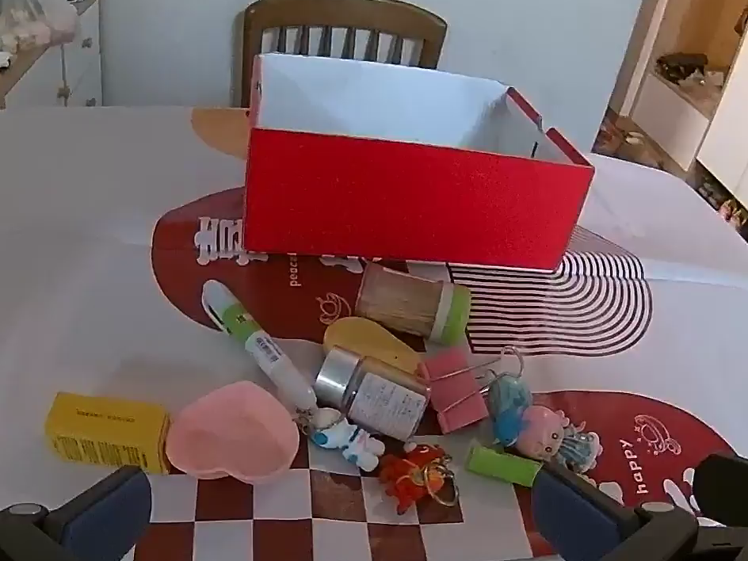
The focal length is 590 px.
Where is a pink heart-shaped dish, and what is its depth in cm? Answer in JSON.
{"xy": [236, 432], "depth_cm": 32.3}
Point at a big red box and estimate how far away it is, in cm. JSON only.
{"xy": [377, 160], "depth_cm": 41.5}
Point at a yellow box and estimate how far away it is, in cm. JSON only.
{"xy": [86, 429], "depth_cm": 30.7}
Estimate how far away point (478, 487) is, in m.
0.35
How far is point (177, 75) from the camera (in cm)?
122.2
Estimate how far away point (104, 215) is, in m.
0.49
